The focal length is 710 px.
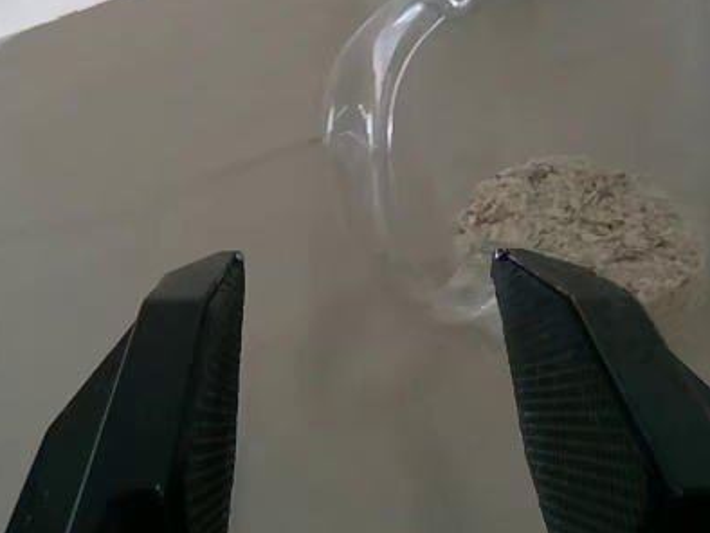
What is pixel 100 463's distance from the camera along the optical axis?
0.062 m

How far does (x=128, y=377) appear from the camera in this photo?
0.069m

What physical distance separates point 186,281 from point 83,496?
3.0 cm

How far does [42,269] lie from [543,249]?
8.59 inches

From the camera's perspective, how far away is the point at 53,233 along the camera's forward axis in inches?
13.05

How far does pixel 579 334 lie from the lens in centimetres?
7.6

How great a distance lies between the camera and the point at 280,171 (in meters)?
0.295

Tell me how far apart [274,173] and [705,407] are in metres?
0.244

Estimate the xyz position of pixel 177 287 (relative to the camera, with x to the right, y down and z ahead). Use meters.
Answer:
(-0.021, 0.002, 0.082)

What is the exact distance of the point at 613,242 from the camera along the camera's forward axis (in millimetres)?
191

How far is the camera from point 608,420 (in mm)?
70

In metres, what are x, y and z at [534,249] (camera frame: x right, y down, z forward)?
(0.048, -0.005, 0.196)

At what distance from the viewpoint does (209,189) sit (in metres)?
0.308

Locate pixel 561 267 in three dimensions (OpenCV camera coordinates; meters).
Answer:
(0.026, 0.000, 0.090)

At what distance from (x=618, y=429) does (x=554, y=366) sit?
0.052 feet

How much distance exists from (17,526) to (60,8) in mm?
832

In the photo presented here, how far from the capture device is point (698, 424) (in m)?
0.065
